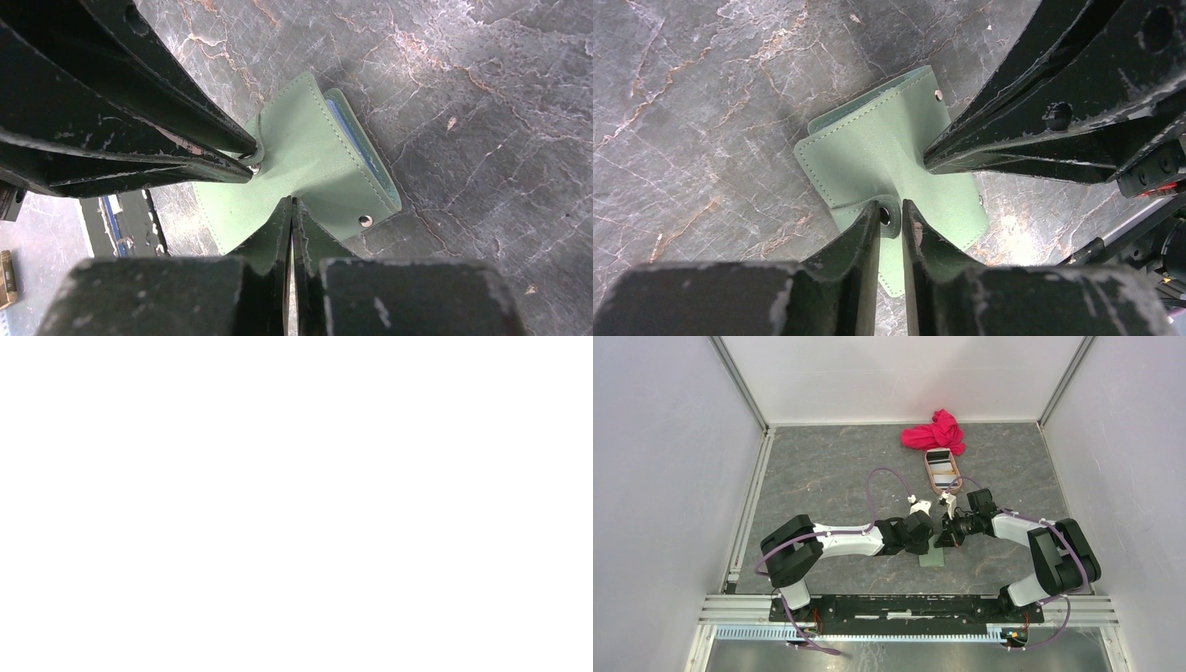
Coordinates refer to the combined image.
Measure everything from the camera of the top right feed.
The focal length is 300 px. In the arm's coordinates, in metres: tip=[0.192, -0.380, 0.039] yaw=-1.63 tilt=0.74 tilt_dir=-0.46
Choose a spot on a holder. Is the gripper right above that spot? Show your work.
Holder: pixel (872, 154)
Where the gripper would land: (889, 206)
Offset right in the picture ≈ -0.008 m
Offset up in the picture ≈ 0.027 m
Picture right, in the arm's axes = (cos(yaw), sin(yaw)) = (cos(-1.63), sin(-1.63)) = (-0.059, -0.998)
Picture up, in the arm's axes = (-sin(yaw), cos(yaw)) = (0.998, -0.059)
Move = offset right * picture right + offset up * picture up = -0.008 * (-0.059, -0.998) + 0.027 * (0.998, -0.059) = (0.027, 0.006) m
Goal = tip + move = (0.192, -0.380) + (0.027, 0.006) = (0.219, -0.374) m
Distance to move = sqrt(0.027^2 + 0.006^2) = 0.028 m
Lined up (within 0.02 m)? 0.028 >= 0.02, so no
